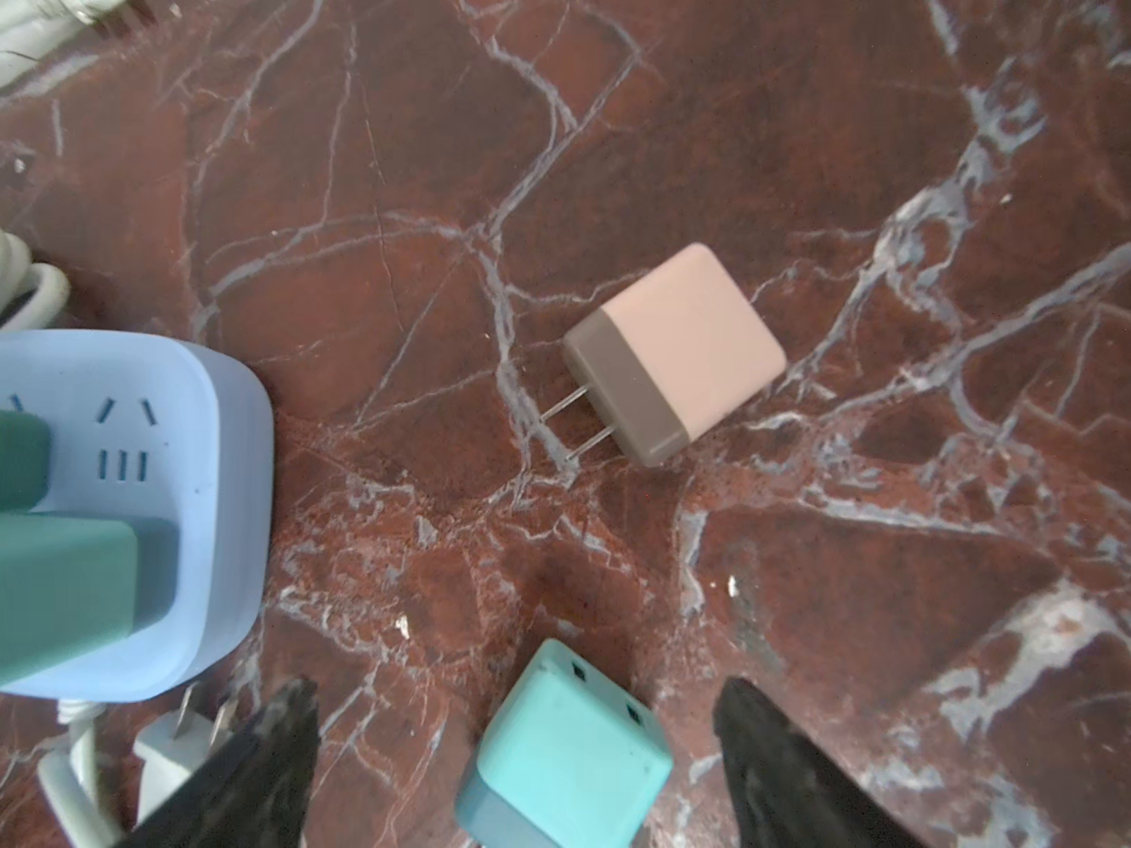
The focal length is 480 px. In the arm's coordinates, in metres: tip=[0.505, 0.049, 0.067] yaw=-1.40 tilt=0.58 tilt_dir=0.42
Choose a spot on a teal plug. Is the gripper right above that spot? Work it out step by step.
Teal plug: pixel (564, 779)
Spot straight below the gripper: (533, 616)
Error right in the picture ≈ 0.010 m
Error up in the picture ≈ -0.030 m
Picture right, in the arm's axes = (cos(yaw), sin(yaw)) = (cos(-1.40), sin(-1.40)) = (0.170, -0.985)
Picture up, in the arm's axes = (-sin(yaw), cos(yaw)) = (0.985, 0.170)
Move = error right × picture right + error up × picture up = 0.010 × (0.170, -0.985) + (-0.030) × (0.985, 0.170) = (-0.028, -0.015) m
Goal = tip + move = (0.505, 0.049) + (-0.028, -0.015) = (0.477, 0.034) m
Distance to move = √((-0.028)² + (-0.015)²) = 0.032 m
Lined up (within 0.02 m)? 0.032 ≥ 0.02, so no
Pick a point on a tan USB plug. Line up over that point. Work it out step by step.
Tan USB plug: pixel (673, 355)
Spot straight below the gripper: (533, 616)
Error right in the picture ≈ 0.040 m
Error up in the picture ≈ 0.070 m
Picture right, in the arm's axes = (cos(yaw), sin(yaw)) = (cos(-1.40), sin(-1.40)) = (0.170, -0.985)
Picture up, in the arm's axes = (-sin(yaw), cos(yaw)) = (0.985, 0.170)
Move = error right × picture right + error up × picture up = 0.040 × (0.170, -0.985) + 0.070 × (0.985, 0.170) = (0.076, -0.027) m
Goal = tip + move = (0.505, 0.049) + (0.076, -0.027) = (0.581, 0.022) m
Distance to move = √(0.076² + (-0.027)²) = 0.081 m
Lined up to begin with (within 0.02 m)? 0.081 ≥ 0.02, so no
